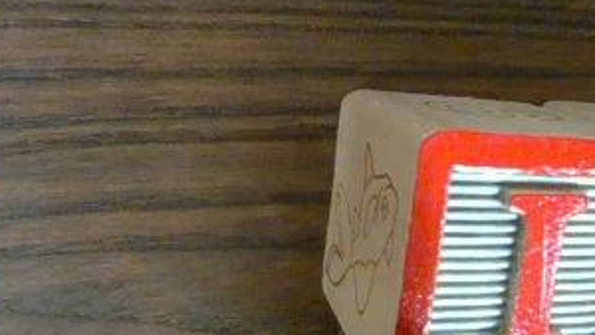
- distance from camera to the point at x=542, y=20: 3.5 in.
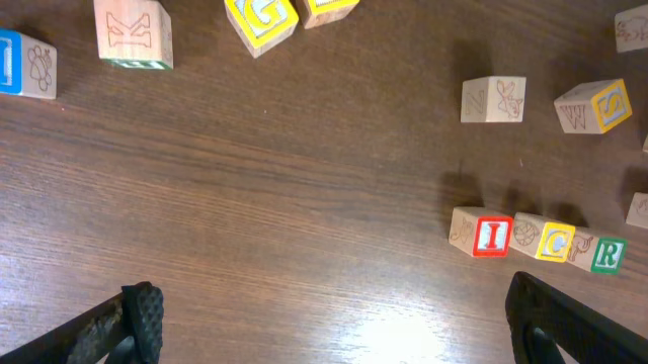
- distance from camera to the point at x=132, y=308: 3.1 in.
